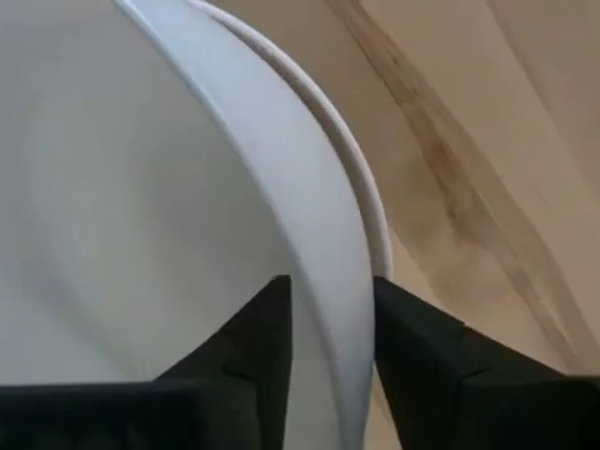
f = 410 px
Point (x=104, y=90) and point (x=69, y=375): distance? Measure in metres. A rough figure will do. 0.11
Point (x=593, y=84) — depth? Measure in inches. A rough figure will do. 7
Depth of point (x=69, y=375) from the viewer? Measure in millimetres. 157
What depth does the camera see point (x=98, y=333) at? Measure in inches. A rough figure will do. 6
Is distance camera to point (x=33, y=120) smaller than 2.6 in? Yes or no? no
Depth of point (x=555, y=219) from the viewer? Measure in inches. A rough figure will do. 8
